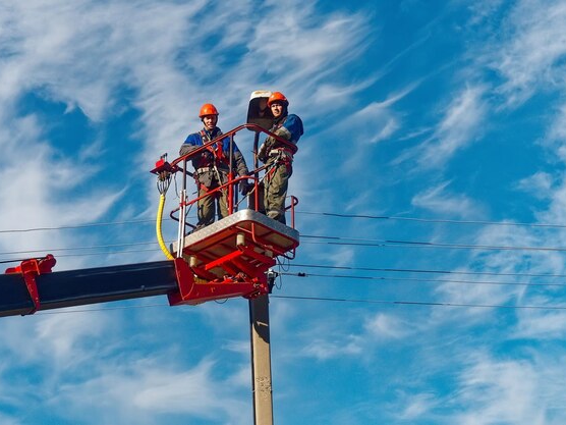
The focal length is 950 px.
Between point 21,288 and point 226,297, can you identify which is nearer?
point 21,288

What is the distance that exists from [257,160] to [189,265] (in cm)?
237

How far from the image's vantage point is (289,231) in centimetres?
1443

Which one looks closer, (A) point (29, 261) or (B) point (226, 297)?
(A) point (29, 261)

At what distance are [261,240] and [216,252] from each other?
805mm

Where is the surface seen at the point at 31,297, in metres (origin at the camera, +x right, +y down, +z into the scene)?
(-3.22, 1.08, 12.18)

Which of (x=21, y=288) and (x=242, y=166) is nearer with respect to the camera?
(x=21, y=288)

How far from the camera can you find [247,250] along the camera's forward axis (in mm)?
14321

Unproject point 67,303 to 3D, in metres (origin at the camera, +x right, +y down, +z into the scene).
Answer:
(-2.84, 1.20, 12.56)

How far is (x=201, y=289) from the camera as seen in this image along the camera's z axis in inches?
561

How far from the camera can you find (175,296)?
1416cm

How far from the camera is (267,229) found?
14153 millimetres

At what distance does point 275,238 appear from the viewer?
570 inches

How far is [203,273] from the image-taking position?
48.7 feet

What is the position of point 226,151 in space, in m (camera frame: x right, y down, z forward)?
(-0.93, -1.00, 15.59)

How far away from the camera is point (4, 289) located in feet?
39.2

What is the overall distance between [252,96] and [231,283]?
11.6 feet

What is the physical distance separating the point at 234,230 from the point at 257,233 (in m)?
0.35

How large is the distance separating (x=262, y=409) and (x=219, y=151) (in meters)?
4.38

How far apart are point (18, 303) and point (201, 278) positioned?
137 inches

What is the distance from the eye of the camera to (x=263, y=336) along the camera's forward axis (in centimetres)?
1419
